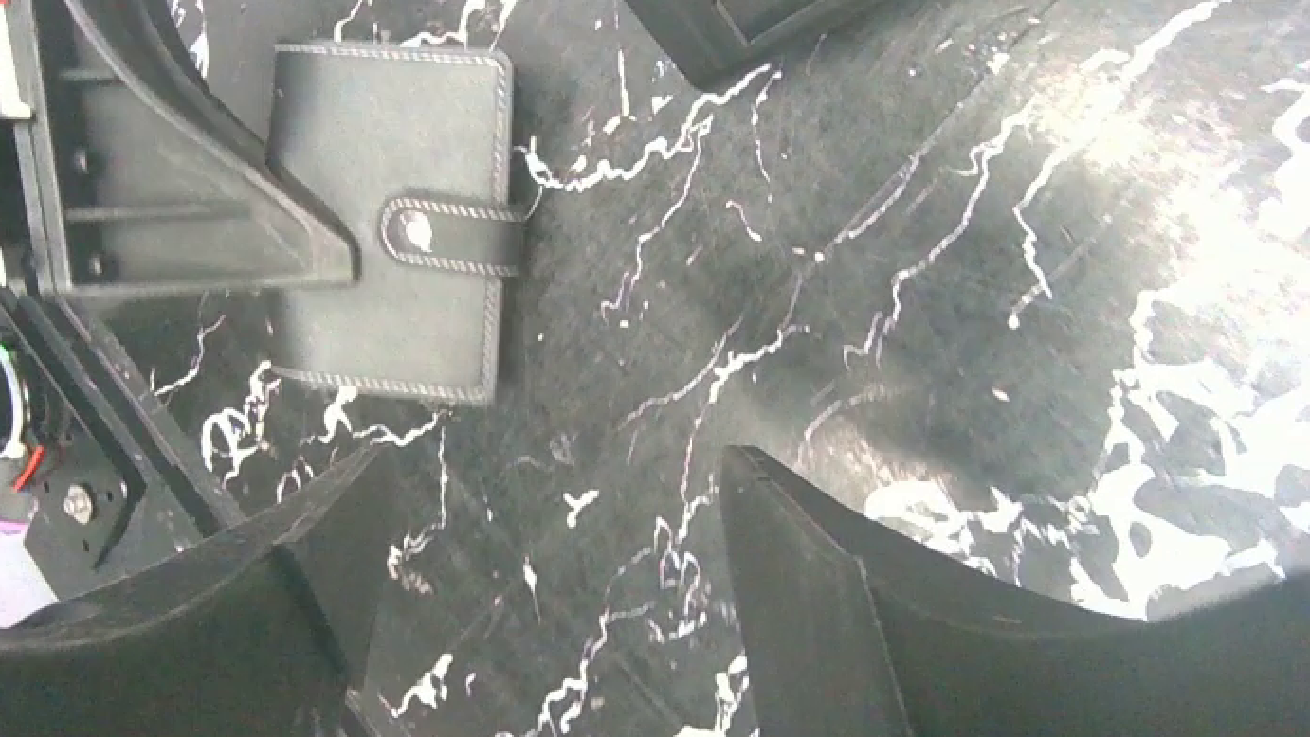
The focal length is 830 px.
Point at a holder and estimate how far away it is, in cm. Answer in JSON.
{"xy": [399, 141], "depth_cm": 23.6}
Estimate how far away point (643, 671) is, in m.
0.257
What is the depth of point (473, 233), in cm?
23.8
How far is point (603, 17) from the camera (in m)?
0.230
